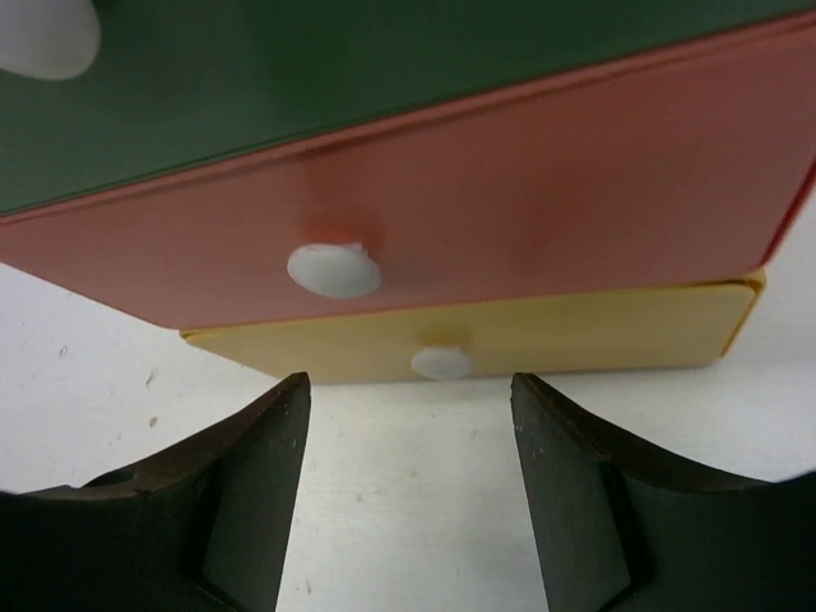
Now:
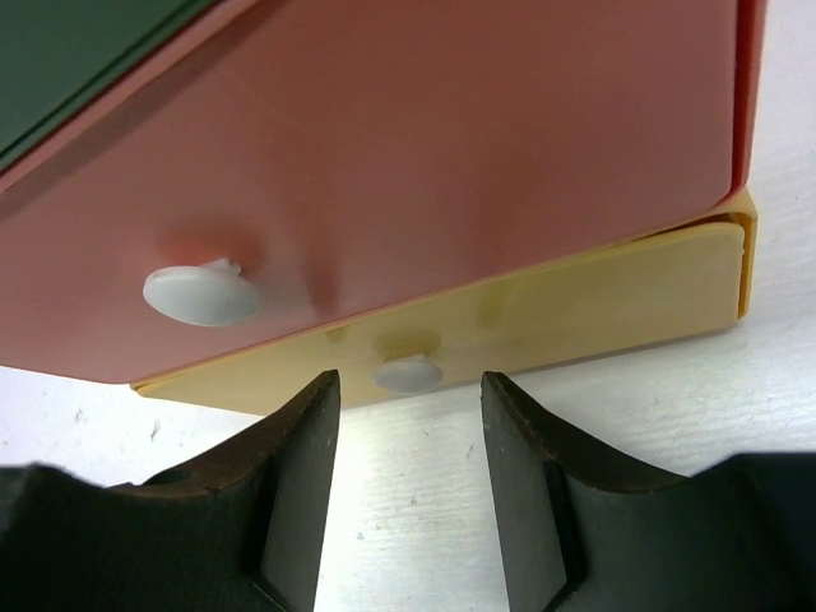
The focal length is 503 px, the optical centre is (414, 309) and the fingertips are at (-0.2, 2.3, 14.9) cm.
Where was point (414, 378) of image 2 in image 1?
[447, 365]
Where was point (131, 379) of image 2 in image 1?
[186, 326]
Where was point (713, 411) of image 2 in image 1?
[685, 429]
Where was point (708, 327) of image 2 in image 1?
[690, 362]
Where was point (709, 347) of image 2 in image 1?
[686, 378]
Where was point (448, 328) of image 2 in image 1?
[483, 329]
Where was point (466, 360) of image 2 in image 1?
[491, 357]
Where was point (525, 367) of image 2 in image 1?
[535, 371]
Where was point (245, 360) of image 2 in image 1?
[301, 327]
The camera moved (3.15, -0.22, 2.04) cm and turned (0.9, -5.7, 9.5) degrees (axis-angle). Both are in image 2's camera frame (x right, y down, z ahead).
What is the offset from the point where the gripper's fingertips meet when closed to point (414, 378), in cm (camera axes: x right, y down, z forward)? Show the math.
Same point in image 1: (447, 365)
Lens distortion: small
With the camera's turn undone = (447, 365) rotated by (-0.9, 5.7, -9.5) degrees = (507, 363)
Shift in x = 507 - 414 = 93 px
Pixels from centre = 507 - 414 = 93 px
Depth = (focal length · move right - pixels from centre · move ahead) / shift = (503 · 3.15 - 93 · 2.04) / 93 = (1584.45 - 189.72) / 93 = 1394.73 / 93 = 15.0 cm
Right of the camera = (x - centre x) · depth / focal length = (414 - 414) · 15.0 / 503 = 0.0 cm
Down from the camera = (y - centre y) · depth / focal length = (378 - 309) · 15.0 / 503 = 2.1 cm
Offset = (right, down, depth) - fingertips = (0.0, 2.1, 15.0) - (-0.2, 2.3, 14.9) = (0.2, -0.2, 0.1) cm
Is that point where the fingertips would close? yes
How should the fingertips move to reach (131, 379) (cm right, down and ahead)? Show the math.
Same point in image 1: (186, 326)
Lens distortion: small
With the camera's turn undone = (186, 326) rotated by (-0.9, 5.7, -9.5) degrees = (250, 365)
Shift in x = 250 - 131 = 119 px
Pixels from centre = 250 - 414 = -164 px
Depth = (focal length · move right - pixels from centre · move ahead) / shift = (503 · 3.15 - (-164) · 2.04) / 119 = (1584.45 - (-334.56)) / 119 = 1919.01 / 119 = 16.1 cm
Right of the camera = (x - centre x) · depth / focal length = (131 - 414) · 16.1 / 503 = -9.1 cm
Down from the camera = (y - centre y) · depth / focal length = (379 - 309) · 16.1 / 503 = 2.2 cm
Offset = (right, down, depth) - fingertips = (-9.1, 2.2, 16.1) - (-0.2, 2.3, 14.9) = (-8.9, -0.1, 1.2) cm
Is that point where the fingertips would close? no
